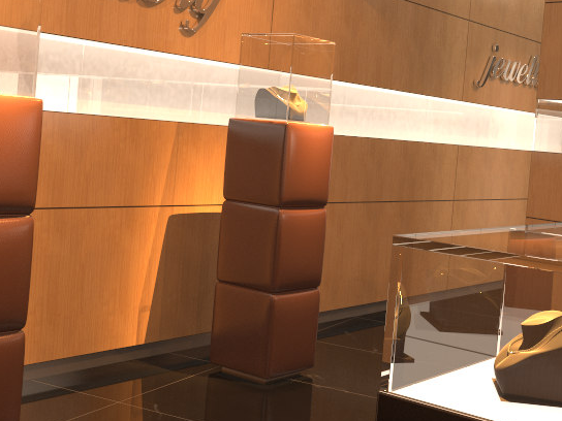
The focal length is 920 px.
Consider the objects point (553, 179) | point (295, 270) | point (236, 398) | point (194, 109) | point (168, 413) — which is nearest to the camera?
point (168, 413)

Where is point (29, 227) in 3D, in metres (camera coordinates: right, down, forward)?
(-1.05, 0.07, 3.88)

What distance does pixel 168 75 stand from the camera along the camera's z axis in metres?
5.48

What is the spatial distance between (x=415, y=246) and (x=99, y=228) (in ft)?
11.0

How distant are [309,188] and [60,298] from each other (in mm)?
1511

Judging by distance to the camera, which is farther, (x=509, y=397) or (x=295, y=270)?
(x=295, y=270)

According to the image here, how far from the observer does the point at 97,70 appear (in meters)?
5.07

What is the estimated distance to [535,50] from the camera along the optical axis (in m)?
9.45

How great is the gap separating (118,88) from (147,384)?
166cm

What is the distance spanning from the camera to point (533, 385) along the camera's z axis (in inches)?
76.8

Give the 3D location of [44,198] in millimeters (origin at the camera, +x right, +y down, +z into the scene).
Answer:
(-1245, -66, 4899)

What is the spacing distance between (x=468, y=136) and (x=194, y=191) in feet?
11.9

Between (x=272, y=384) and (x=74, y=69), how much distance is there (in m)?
2.08

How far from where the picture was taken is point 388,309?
7.14ft

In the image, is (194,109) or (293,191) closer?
(293,191)

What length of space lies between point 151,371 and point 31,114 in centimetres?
207

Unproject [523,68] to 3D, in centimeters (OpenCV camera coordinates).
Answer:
(248, -145, 923)

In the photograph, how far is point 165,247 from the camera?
18.5 feet

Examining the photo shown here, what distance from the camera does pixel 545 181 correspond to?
6.92 metres

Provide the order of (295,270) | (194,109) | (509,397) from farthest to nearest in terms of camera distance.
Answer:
(194,109) > (295,270) > (509,397)

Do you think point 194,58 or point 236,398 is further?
point 194,58

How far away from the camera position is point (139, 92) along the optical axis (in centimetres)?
532

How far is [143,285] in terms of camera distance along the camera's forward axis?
552 centimetres
